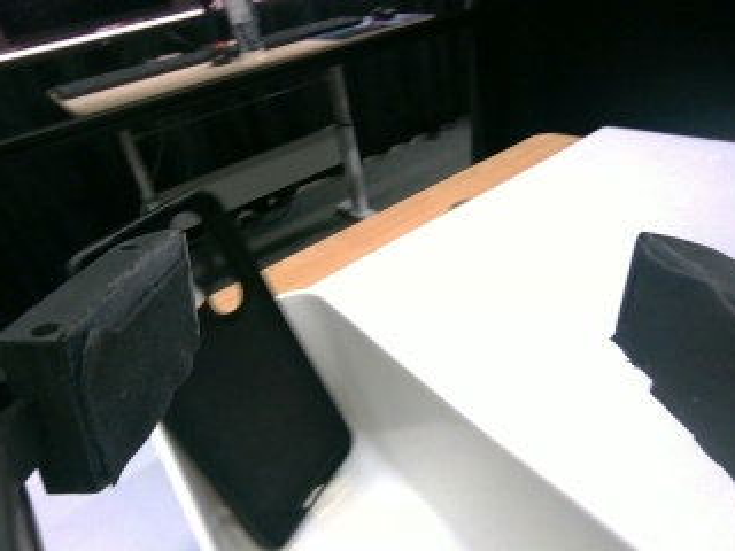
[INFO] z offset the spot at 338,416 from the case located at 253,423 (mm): 38
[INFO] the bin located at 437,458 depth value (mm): 212
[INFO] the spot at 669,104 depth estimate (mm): 1243
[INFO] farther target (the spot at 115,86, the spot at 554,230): spot at 115,86
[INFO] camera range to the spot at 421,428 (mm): 213
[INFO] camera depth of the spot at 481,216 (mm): 508
